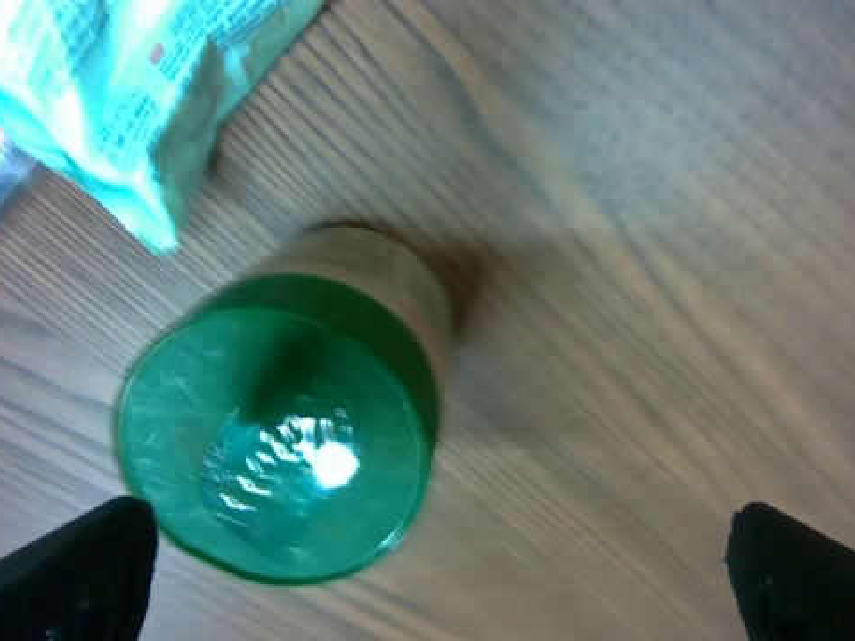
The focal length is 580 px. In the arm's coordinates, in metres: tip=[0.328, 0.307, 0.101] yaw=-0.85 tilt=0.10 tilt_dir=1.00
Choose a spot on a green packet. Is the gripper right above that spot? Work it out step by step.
Green packet: pixel (109, 81)
Where the gripper would land: (464, 319)
Offset right in the picture ≈ -0.093 m
Offset up in the picture ≈ 0.073 m
Picture right, in the arm's axes = (cos(yaw), sin(yaw)) = (cos(-0.85), sin(-0.85)) = (0.660, -0.751)
Picture up, in the arm's axes = (-sin(yaw), cos(yaw)) = (0.751, 0.660)
Move = offset right × picture right + offset up × picture up = -0.093 × (0.660, -0.751) + 0.073 × (0.751, 0.660) = (-0.007, 0.118) m
Target = tip + move = (0.328, 0.307) + (-0.007, 0.118) = (0.321, 0.425) m
Length of the move = √((-0.007)² + 0.118²) = 0.118 m
Lined up (within 0.02 m)? 0.118 ≥ 0.02, so no
